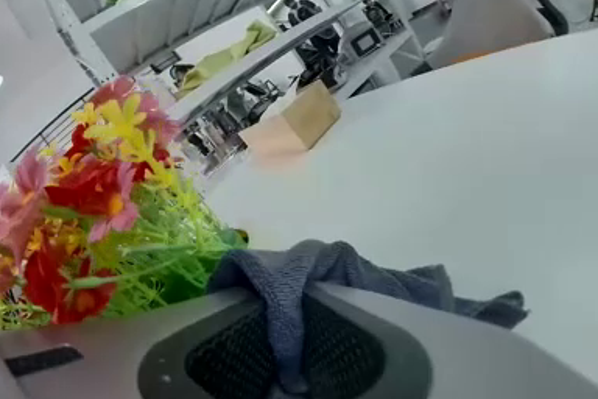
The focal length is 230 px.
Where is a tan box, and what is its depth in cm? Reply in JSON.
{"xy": [302, 123], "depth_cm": 40.8}
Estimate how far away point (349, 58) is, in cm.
172.2
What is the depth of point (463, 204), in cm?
15.4
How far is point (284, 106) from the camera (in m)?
0.410
